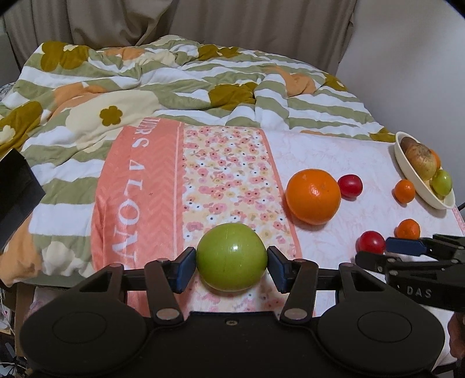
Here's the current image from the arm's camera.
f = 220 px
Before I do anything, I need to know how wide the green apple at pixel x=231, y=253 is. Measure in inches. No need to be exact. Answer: 2
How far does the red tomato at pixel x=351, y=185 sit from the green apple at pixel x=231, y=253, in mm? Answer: 185
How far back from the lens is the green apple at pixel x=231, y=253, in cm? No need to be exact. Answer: 13
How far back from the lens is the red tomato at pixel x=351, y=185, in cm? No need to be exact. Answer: 23
